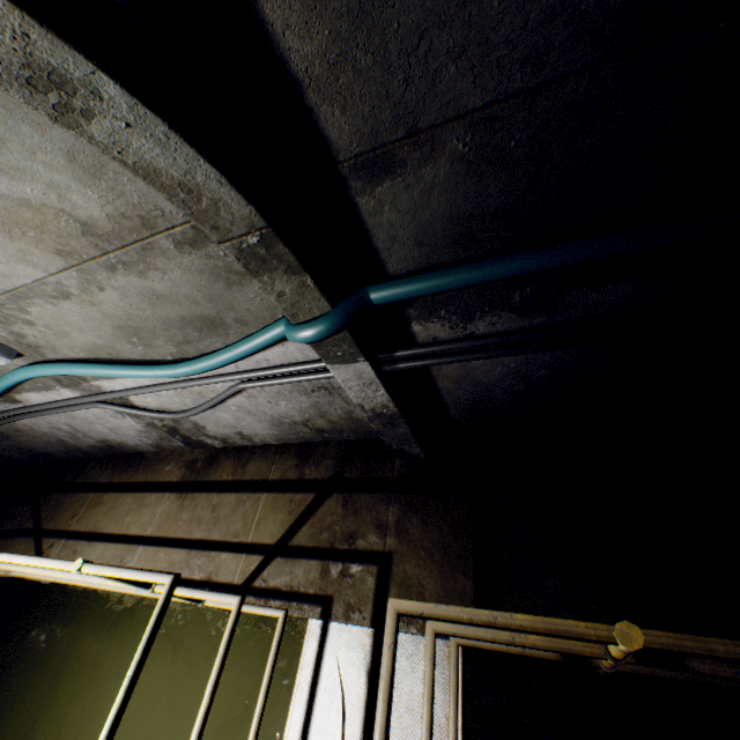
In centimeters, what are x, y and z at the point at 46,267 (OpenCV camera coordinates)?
(-180, -57, 206)

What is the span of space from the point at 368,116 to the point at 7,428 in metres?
5.55

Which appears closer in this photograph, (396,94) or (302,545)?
(396,94)

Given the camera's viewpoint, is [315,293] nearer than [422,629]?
Yes

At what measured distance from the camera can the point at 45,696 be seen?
4.05m

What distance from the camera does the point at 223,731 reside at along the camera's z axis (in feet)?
10.5

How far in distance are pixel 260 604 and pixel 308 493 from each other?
2.83ft

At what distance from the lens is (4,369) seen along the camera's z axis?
3.29 m

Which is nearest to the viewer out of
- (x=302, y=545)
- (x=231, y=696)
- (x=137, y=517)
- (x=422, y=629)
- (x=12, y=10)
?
(x=12, y=10)

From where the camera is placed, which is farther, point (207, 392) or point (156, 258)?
point (207, 392)

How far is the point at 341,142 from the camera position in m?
1.33

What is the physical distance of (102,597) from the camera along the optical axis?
175 inches

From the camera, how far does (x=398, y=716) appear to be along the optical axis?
2.08 m

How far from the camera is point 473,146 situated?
1306 mm

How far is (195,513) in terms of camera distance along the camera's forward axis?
3559 millimetres

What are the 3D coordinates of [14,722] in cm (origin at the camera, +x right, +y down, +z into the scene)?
(-385, 381, 400)

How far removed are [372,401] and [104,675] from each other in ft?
14.5

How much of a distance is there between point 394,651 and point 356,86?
5.96ft

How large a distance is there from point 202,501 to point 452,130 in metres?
3.70

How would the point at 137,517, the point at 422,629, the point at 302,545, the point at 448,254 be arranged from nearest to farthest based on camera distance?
the point at 448,254
the point at 422,629
the point at 302,545
the point at 137,517

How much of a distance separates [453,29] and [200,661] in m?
5.01

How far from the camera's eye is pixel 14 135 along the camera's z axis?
1289mm

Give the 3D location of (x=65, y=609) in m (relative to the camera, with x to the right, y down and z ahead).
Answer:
(-3.87, 3.05, 4.70)
